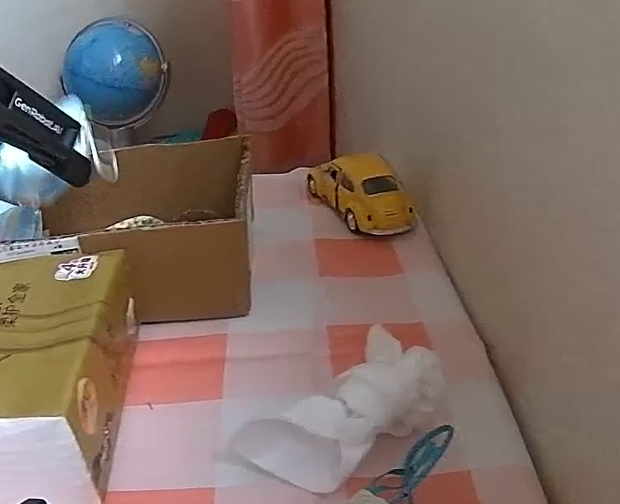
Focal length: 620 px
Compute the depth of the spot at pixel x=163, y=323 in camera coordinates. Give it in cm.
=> 36.1
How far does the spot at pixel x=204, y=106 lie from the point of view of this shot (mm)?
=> 1331
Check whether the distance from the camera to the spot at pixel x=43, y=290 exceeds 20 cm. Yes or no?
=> Yes.
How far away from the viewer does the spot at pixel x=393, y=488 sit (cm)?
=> 24.3
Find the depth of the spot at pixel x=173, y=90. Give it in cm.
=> 130.3
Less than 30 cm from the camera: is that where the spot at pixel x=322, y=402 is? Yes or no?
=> Yes.
